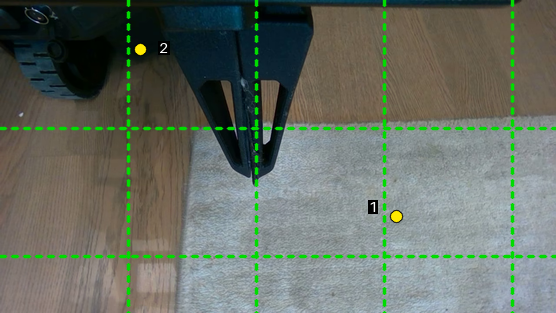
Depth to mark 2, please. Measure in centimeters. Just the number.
50.4

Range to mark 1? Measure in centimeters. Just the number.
44.7

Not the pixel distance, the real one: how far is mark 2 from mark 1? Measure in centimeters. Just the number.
52.7

